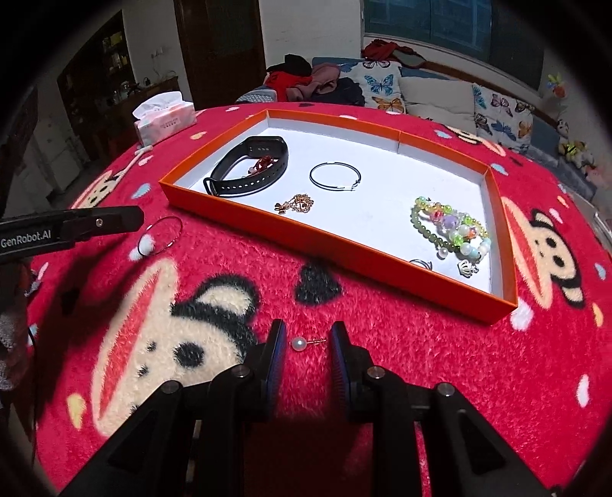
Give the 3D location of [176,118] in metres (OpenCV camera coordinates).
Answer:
(-0.252, -0.282, 0.337)

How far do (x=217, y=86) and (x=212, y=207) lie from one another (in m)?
2.467

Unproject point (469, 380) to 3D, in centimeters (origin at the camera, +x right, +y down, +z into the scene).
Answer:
(9.8, 7.0, 10.4)

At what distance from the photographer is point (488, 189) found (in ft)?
0.611

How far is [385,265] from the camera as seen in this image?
0.129 m

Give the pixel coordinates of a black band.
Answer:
(229, 168)

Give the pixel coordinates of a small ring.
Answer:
[420, 263]

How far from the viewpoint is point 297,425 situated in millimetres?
97

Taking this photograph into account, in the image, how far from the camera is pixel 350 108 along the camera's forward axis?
1.190 feet

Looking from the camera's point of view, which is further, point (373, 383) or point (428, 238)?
point (428, 238)

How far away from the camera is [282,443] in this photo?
0.091 metres

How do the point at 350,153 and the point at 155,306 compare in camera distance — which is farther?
the point at 350,153

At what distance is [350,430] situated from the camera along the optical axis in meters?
0.094

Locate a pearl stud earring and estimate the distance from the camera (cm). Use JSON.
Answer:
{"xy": [298, 343], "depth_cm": 12.3}

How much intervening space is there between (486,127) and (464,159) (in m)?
1.636

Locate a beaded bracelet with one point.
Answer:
(451,226)

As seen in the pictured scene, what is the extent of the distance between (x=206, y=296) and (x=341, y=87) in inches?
60.16

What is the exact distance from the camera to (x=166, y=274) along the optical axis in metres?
0.156

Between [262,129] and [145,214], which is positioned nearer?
[145,214]

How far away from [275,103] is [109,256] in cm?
43.4

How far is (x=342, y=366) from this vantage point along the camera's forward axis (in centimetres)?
8.5

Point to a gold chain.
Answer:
(294, 202)
